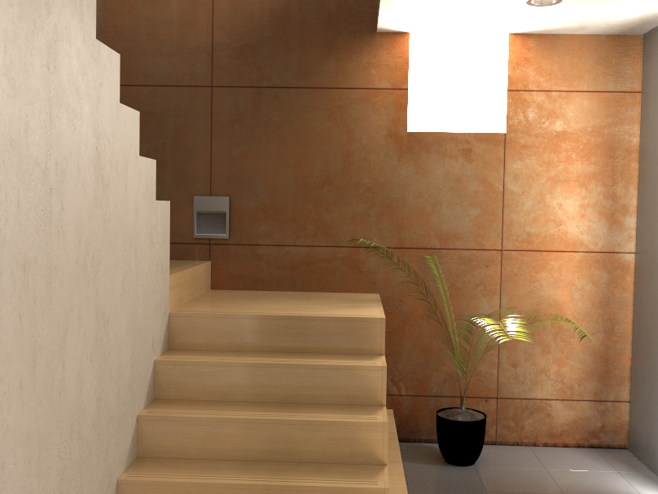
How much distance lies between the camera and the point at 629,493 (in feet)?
12.3

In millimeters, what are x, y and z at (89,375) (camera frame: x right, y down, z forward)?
(-818, 439, 2478)

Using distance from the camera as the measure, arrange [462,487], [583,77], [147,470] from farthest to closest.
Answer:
[583,77] → [462,487] → [147,470]

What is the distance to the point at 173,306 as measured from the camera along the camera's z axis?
3.60 meters

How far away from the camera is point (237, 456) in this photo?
9.93 ft

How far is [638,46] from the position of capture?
14.2 ft

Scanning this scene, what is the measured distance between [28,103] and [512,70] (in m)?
3.16

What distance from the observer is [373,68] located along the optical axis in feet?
14.4

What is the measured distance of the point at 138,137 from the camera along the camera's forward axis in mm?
2956

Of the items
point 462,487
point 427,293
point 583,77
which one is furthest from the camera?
point 583,77

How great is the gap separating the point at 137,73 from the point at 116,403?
241 centimetres

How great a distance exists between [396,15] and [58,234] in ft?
8.27

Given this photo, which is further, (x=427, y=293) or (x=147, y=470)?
(x=427, y=293)

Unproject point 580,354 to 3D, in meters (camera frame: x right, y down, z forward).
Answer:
(1.54, 0.66, 4.44)

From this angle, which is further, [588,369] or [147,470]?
[588,369]

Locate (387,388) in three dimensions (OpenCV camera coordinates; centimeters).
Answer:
(36, 88, 450)

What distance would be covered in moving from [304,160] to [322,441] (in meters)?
1.97

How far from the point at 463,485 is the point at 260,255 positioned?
1786 mm

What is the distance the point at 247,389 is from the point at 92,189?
4.07 feet

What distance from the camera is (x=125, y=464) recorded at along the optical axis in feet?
9.46

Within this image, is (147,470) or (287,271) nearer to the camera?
(147,470)

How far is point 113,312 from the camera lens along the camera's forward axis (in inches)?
107

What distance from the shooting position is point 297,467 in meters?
2.96
